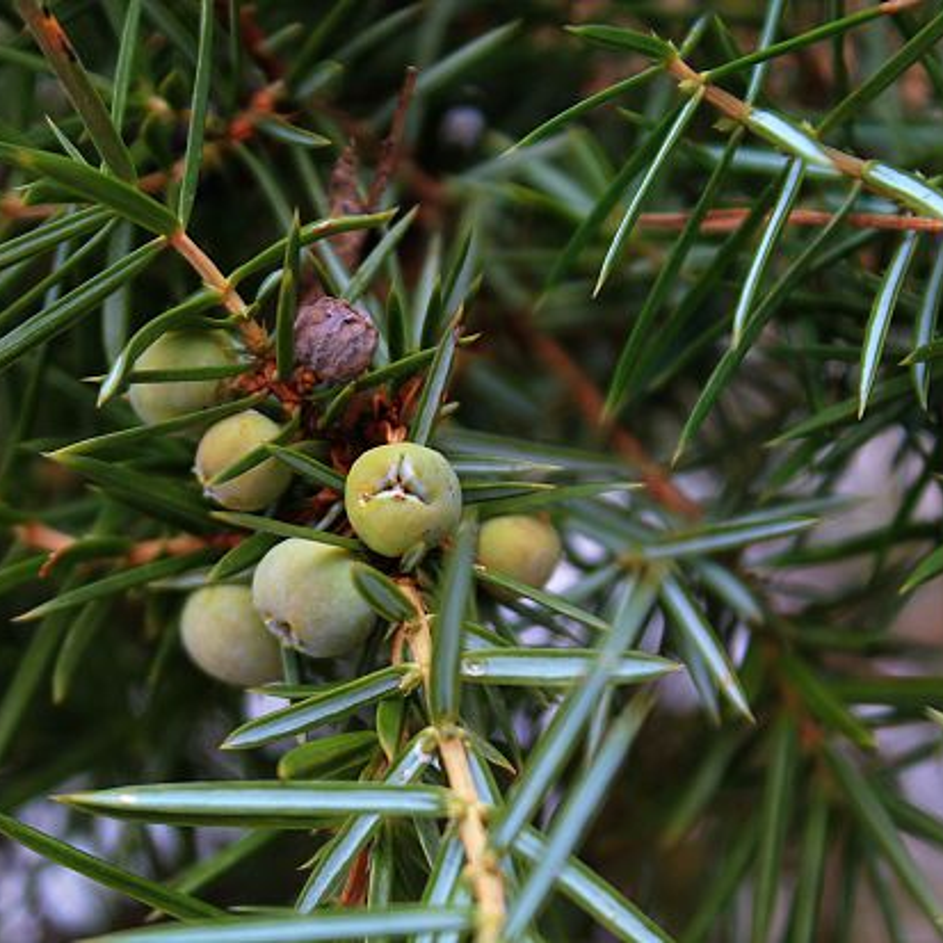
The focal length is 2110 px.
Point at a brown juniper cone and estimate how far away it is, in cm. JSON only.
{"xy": [334, 339], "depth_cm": 11.5}
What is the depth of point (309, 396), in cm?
11.8
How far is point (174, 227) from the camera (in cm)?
11.5
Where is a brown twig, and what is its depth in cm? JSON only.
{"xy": [606, 423], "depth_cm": 15.5}
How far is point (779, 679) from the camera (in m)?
0.151
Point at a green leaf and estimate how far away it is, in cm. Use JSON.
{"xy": [263, 804], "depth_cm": 10.2}
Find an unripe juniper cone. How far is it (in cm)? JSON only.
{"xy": [311, 599], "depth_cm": 11.3}
